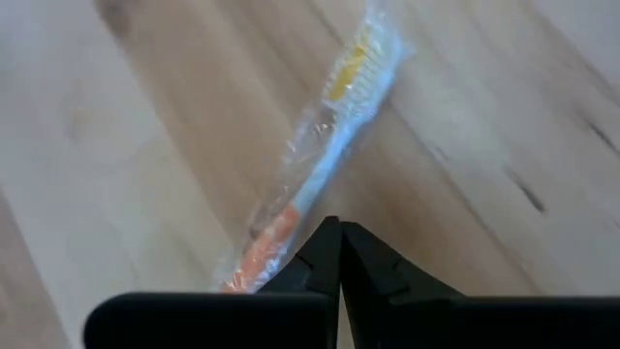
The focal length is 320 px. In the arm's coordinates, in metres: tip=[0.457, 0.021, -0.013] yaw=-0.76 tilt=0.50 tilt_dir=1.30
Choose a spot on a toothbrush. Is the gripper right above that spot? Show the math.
Toothbrush: pixel (315, 170)
Going straight down, the gripper lands at: (340, 228)
Offset right in the picture ≈ -0.007 m
Offset up in the picture ≈ 0.021 m
Picture right, in the arm's axes = (cos(yaw), sin(yaw)) = (cos(-0.76), sin(-0.76)) = (0.725, -0.689)
Picture up, in the arm's axes = (-sin(yaw), cos(yaw)) = (0.689, 0.725)
Move = offset right × picture right + offset up × picture up = -0.007 × (0.725, -0.689) + 0.021 × (0.689, 0.725) = (0.009, 0.020) m
Target = tip + move = (0.457, 0.021) + (0.009, 0.020) = (0.466, 0.041) m
Length of the move = √(0.009² + 0.020²) = 0.022 m
Lined up (within 0.02 m)? 0.022 ≥ 0.02, so no
